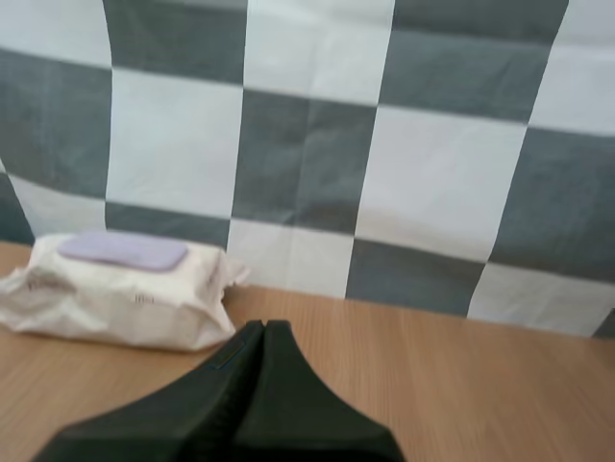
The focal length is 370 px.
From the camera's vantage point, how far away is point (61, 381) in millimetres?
309

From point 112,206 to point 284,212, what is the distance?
219 millimetres

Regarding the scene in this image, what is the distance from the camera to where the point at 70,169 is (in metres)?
0.463

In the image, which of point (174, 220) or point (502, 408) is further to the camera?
point (174, 220)

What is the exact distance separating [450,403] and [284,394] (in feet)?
1.093

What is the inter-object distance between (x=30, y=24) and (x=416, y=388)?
56.3 cm

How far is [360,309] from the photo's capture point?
1.524 feet

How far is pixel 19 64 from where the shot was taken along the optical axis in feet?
1.397

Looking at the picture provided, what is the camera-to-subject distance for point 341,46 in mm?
399

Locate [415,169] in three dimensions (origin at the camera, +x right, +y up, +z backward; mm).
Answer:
(121, 74, -424)

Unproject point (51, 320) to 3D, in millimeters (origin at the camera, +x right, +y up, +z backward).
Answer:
(-237, -79, -337)

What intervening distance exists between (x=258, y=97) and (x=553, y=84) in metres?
0.308

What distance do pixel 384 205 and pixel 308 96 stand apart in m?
0.153

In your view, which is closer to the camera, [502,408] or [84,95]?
[502,408]

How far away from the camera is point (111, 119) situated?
0.444m

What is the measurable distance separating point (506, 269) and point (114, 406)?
0.430m

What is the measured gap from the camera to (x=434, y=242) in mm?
445

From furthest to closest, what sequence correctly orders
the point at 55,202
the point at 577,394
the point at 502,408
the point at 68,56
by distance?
the point at 55,202
the point at 68,56
the point at 577,394
the point at 502,408

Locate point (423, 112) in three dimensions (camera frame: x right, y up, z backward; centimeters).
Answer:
(12.4, 13.4, -40.5)

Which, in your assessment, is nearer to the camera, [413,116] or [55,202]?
[413,116]

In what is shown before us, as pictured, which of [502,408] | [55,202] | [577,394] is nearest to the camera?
[502,408]

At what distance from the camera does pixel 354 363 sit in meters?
0.376

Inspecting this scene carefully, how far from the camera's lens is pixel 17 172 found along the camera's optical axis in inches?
18.78
